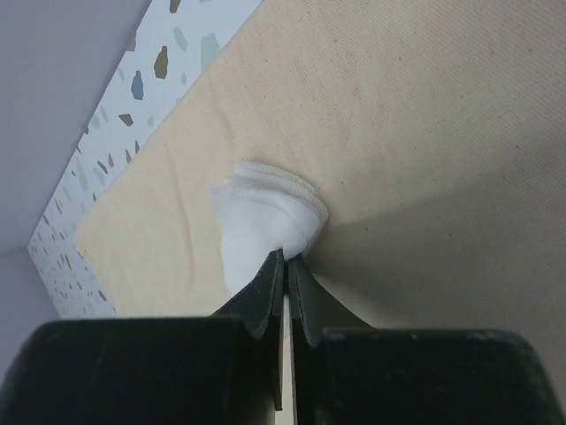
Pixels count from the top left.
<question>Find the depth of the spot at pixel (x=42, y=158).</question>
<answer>around 29.8 centimetres</answer>
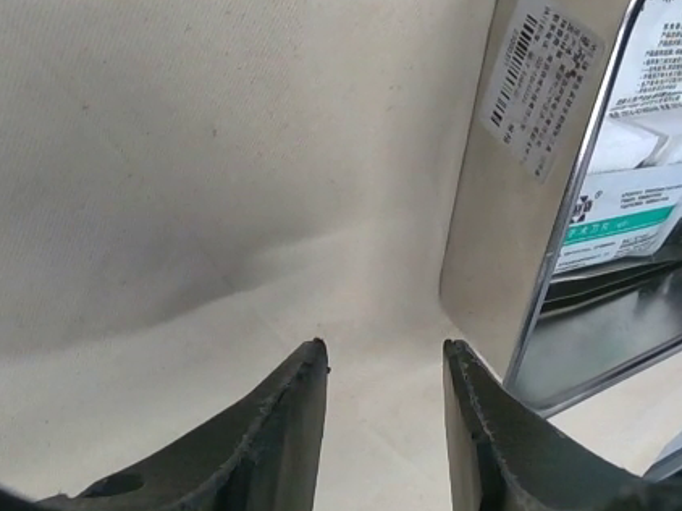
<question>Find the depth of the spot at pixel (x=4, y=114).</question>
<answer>around 11.8 centimetres</answer>
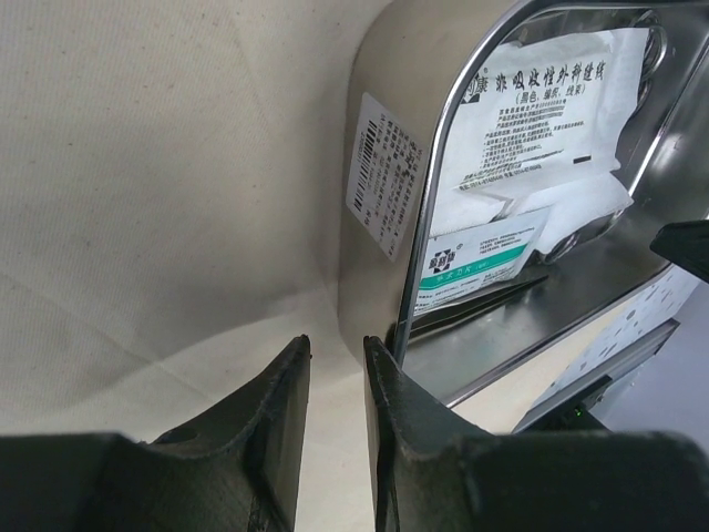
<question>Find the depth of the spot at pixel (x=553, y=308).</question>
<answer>around 24.2 centimetres</answer>
